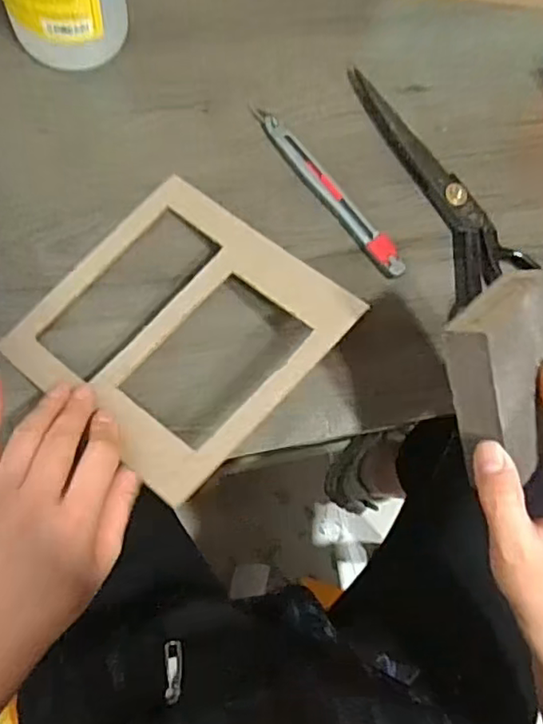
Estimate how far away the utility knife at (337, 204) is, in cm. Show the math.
Opposite edges: (256, 109), (401, 275)
Actual size parallel to the image plane: about 15.4 cm
Size in pixels = sqrt((401 - 256)^2 + (275 - 109)^2) = 220 px
Focal length: about 610 px
Distance = focal length * actual size / size in pixels = 610 * 15.4 / 220 = 42.7 cm
